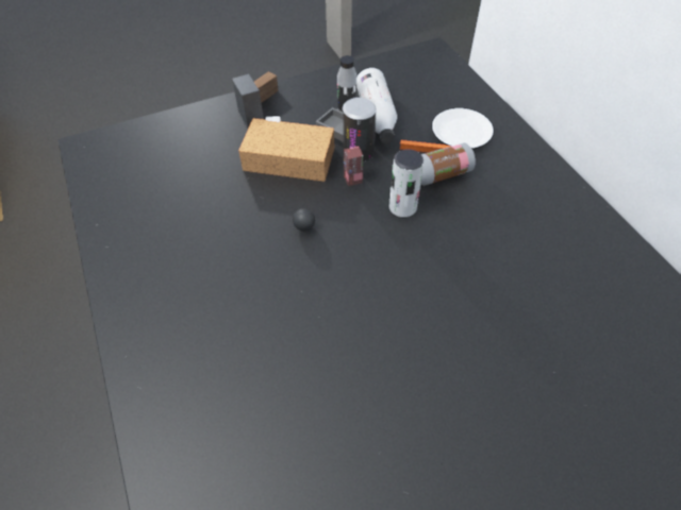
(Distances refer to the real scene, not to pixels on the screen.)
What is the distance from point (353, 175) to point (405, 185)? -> 5.7in
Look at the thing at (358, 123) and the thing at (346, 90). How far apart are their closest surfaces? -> 3.4in
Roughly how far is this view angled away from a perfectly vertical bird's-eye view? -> 37°
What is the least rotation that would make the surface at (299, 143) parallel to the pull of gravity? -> 90°
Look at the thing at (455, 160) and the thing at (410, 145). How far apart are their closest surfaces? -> 0.7in
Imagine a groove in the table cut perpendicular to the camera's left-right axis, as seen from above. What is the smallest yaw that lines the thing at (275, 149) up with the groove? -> 78°
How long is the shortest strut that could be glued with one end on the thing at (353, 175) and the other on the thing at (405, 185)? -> 3.1in
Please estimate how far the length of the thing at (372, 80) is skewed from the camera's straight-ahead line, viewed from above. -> 8°
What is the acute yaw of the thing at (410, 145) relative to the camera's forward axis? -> 79°
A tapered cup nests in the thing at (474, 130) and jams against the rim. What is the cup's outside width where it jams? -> 4.9in
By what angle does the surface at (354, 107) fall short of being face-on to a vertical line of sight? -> 0°
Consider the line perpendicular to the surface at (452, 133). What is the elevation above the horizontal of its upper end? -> 90°
